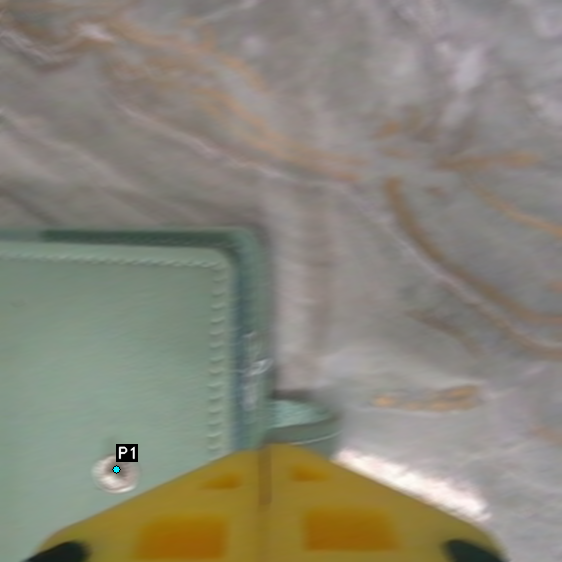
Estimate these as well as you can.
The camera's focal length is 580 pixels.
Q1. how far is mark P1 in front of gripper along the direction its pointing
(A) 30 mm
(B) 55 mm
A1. (A)

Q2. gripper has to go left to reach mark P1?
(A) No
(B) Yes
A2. (B)

